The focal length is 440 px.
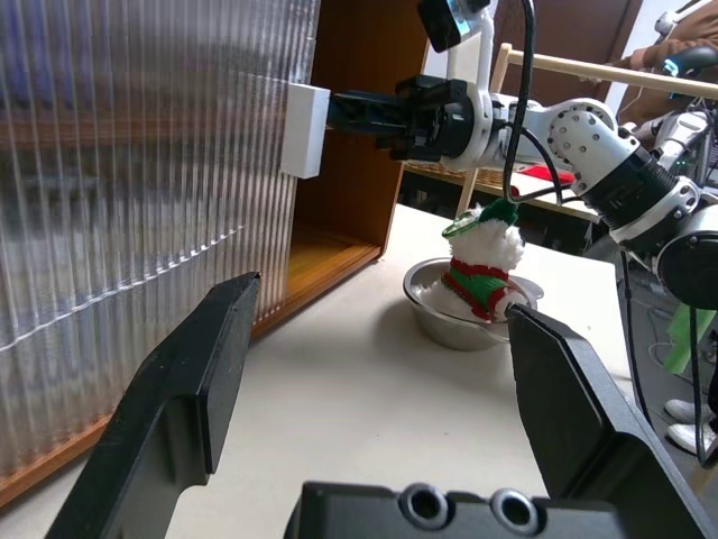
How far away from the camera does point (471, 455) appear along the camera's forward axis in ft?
0.965

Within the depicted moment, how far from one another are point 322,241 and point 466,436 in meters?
0.295

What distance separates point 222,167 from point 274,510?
0.188 metres

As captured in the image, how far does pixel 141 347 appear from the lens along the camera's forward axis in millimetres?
234

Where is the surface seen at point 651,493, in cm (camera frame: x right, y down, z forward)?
(4.3, 3.3, 6.4)

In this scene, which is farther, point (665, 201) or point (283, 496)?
point (665, 201)

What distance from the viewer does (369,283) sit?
49.6 cm

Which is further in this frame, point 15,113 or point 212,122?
point 212,122

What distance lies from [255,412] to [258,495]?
65 mm

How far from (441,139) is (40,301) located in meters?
0.273

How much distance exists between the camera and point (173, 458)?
70mm

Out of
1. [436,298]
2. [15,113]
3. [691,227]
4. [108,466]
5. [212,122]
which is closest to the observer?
[108,466]

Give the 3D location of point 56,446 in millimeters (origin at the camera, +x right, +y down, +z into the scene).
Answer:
(-143, 83, 207)

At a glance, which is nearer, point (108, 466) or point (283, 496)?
point (108, 466)

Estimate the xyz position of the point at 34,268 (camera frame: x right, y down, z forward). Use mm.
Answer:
(-127, -2, 171)

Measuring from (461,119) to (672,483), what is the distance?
1.007ft

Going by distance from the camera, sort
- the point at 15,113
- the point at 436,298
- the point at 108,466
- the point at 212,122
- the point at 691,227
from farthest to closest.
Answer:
the point at 436,298 → the point at 691,227 → the point at 212,122 → the point at 15,113 → the point at 108,466

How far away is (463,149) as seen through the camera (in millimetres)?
345

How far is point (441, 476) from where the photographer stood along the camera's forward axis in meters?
0.273

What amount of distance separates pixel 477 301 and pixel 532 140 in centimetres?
15.3

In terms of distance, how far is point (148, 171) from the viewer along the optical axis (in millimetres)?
204

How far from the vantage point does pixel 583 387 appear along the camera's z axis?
7.6cm

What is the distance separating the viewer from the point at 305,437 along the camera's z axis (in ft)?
0.926
